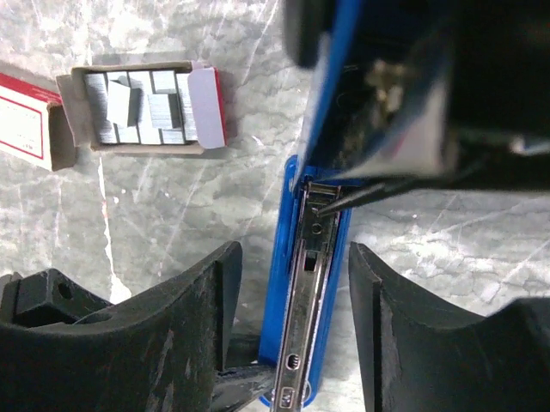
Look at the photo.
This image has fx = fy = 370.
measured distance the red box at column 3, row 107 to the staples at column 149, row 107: 85 millimeters
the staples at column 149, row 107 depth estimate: 187 millimeters
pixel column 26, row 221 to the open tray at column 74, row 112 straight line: 108 millimeters
